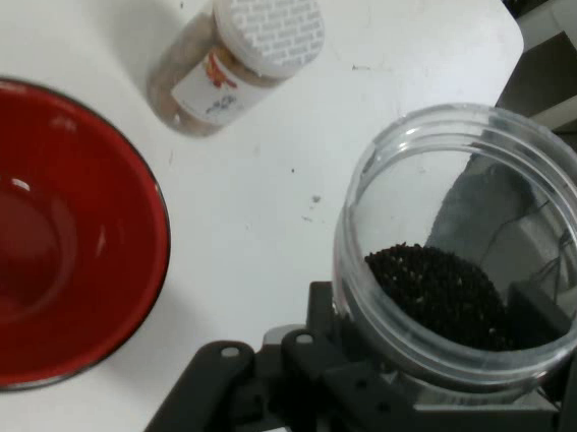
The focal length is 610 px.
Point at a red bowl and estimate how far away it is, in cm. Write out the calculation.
Position in the image: (60, 249)
Edges: (84, 106), (84, 369)
Apparent size = 369 - 106 = 263 px
True size ≈ 13.7 cm
Depth = focal length * true size / apparent size = 610 * 13.7 / 263 = 31.8 cm
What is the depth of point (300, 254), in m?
0.466
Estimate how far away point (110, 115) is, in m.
0.401
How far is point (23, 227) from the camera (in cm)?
34.5
